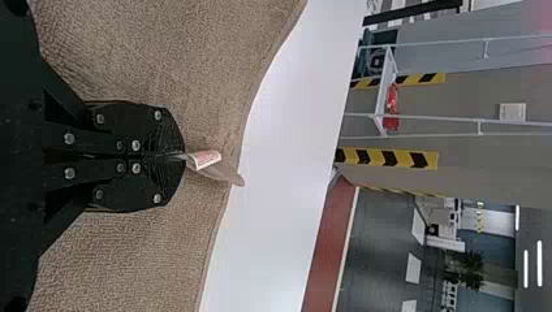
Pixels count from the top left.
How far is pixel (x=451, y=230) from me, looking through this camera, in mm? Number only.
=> 7766
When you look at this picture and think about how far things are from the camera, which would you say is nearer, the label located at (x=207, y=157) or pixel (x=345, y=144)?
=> label located at (x=207, y=157)
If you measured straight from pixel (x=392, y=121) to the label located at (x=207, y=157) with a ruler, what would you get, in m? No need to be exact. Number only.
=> 1.83
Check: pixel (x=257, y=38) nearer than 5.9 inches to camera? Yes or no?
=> no
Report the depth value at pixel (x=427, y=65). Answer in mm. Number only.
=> 2056
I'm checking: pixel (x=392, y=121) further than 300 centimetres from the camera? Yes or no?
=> no
